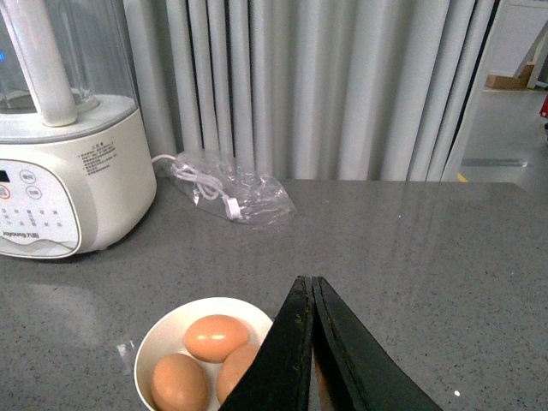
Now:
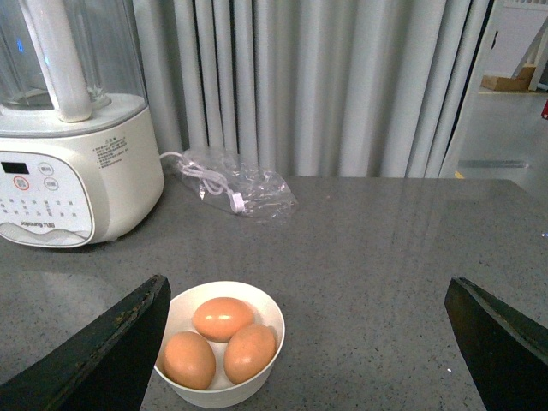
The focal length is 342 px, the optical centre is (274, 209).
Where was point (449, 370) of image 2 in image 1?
[456, 393]
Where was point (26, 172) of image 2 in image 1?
[7, 180]
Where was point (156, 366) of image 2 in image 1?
[142, 396]
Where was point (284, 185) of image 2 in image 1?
[282, 190]
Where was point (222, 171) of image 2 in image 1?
[217, 175]
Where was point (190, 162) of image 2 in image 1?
[184, 165]
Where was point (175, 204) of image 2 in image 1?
[169, 209]
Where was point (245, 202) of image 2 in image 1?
[241, 208]
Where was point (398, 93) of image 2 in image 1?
[400, 94]
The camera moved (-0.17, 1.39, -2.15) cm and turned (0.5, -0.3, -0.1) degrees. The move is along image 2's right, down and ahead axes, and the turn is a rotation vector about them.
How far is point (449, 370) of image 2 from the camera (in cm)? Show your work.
Same point in image 1: (456, 393)
Lens distortion: small
With the camera's turn undone = (456, 393) rotated by (-0.5, 0.3, 0.1) degrees = (459, 398)
Shift in y = 398 - 370 = 28 px
Pixels from centre = 398 - 209 = 189 px
Depth = (focal length * move down - pixels from centre * move ahead) / shift = (342 * 1.39 - 189 * (-2.15)) / 28 = (475.38 - (-406.35)) / 28 = 881.73 / 28 = 31.5 cm
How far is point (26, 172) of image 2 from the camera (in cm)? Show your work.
Same point in image 1: (7, 180)
Lens distortion: small
With the camera's turn undone = (7, 180) rotated by (-0.5, 0.3, 0.1) degrees = (10, 183)
Shift in x = 10 - 26 = -16 px
Pixels from centre = 10 - 274 = -264 px
Depth = (focal length * move right - pixels from centre * move ahead) / shift = (342 * (-0.17) - (-264) * (-2.15)) / (-16) = (-58.14 - 567.6) / (-16) = -625.74 / (-16) = 39.1 cm
